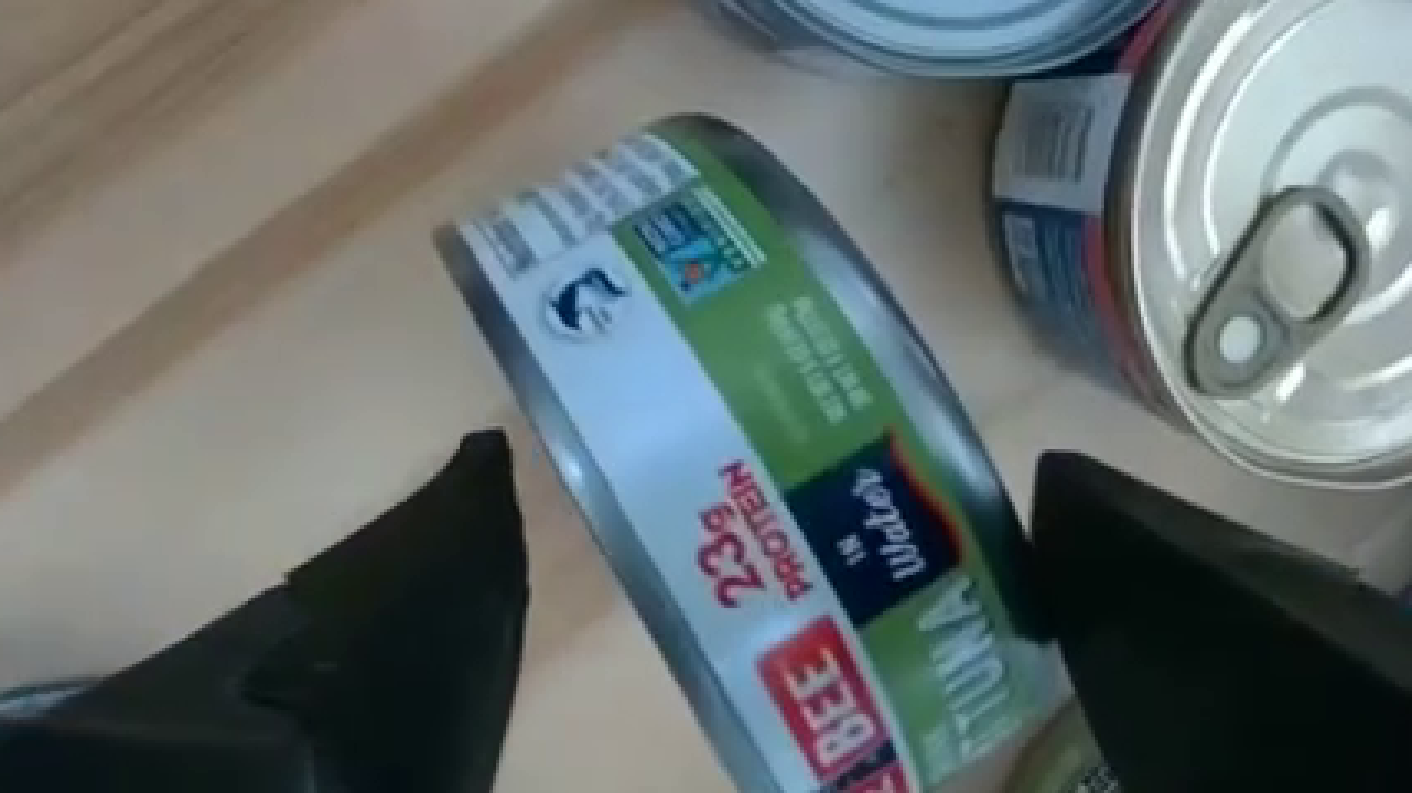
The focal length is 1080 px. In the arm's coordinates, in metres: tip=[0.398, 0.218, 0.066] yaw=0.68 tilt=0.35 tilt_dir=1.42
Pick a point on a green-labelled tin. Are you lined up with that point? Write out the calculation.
Green-labelled tin: at (722, 454)
Going straight down, the gripper lands at: (788, 496)
Error right in the image ≈ -0.012 m
Error up in the image ≈ 0.009 m
Image right, in the arm's axes = (cos(yaw), sin(yaw)) = (cos(0.68), sin(0.68)) = (0.778, 0.629)
Image up, in the arm's axes = (-sin(yaw), cos(yaw)) = (-0.629, 0.778)
Move = error right × image right + error up × image up = -0.012 × (0.778, 0.629) + 0.009 × (-0.629, 0.778) = (-0.015, -0.001) m
Goal = tip + move = (0.398, 0.218) + (-0.015, -0.001) = (0.383, 0.217) m
Length of the move = √((-0.015)² + (-0.001)²) = 0.015 m
Lined up (within 0.02 m)? 0.015 < 0.02, so yes
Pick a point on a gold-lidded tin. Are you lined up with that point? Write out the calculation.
Gold-lidded tin: at (1364, 140)
Going straight down, the gripper lands at: (788, 496)
Error right in the image ≈ 0.093 m
Error up in the image ≈ 0.037 m
Image right, in the arm's axes = (cos(yaw), sin(yaw)) = (cos(0.68), sin(0.68)) = (0.778, 0.629)
Image up, in the arm's axes = (-sin(yaw), cos(yaw)) = (-0.629, 0.778)
Move = error right × image right + error up × image up = 0.093 × (0.778, 0.629) + 0.037 × (-0.629, 0.778) = (0.049, 0.087) m
Goal = tip + move = (0.398, 0.218) + (0.049, 0.087) = (0.447, 0.305) m
Length of the move = √(0.049² + 0.087²) = 0.100 m
Lined up (within 0.02 m)? 0.100 ≥ 0.02, so no
